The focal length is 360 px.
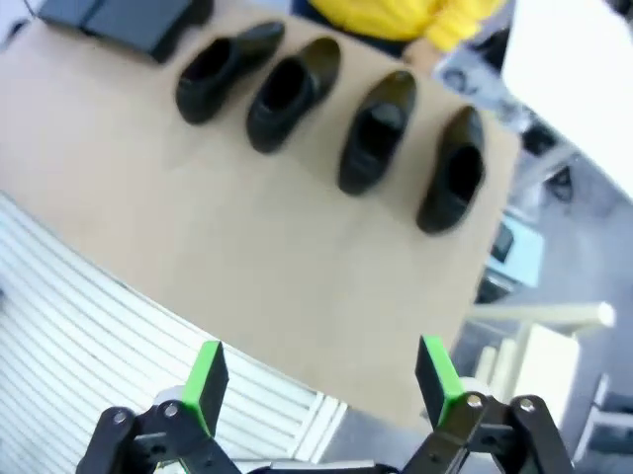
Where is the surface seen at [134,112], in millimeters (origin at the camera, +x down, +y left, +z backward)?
(-231, 320, -545)

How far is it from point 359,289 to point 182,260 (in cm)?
26.2

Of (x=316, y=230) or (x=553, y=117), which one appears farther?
(x=553, y=117)

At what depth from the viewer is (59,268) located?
596mm

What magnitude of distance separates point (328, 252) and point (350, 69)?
35.2cm

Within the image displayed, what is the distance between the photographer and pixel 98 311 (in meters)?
0.59

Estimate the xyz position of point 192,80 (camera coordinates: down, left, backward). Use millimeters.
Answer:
(-246, 187, -481)

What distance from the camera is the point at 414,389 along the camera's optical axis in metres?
0.49

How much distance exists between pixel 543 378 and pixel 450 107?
2.267 ft

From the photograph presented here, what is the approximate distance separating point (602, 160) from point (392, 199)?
2.060ft

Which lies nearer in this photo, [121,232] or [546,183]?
[121,232]

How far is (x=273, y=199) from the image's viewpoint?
53.5 centimetres

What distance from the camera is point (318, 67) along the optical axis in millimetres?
539

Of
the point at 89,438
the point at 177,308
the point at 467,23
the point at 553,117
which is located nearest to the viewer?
the point at 177,308

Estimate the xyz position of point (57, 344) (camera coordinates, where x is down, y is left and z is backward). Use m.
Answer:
(0.199, 0.511, -0.559)

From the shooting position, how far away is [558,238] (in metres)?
1.62

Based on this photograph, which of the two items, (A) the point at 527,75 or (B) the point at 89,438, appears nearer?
(B) the point at 89,438

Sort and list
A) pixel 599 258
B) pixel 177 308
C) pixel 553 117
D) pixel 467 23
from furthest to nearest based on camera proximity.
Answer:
pixel 599 258
pixel 553 117
pixel 467 23
pixel 177 308

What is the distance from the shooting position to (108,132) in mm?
530

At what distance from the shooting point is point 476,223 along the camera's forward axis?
1.861 ft

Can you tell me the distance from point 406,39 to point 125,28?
2.013 ft

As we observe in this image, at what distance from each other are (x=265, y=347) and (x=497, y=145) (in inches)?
21.82

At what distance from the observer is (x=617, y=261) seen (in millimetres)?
1656
